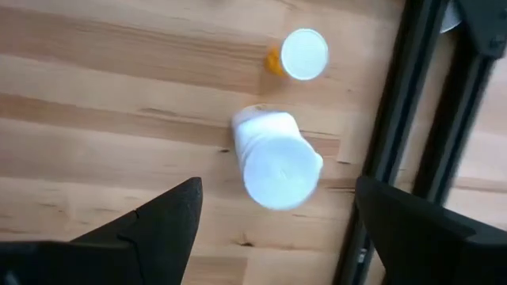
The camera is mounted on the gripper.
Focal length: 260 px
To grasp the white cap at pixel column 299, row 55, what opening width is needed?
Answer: ~2.7 centimeters.
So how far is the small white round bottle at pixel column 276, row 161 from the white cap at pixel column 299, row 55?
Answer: ~5.9 centimeters.
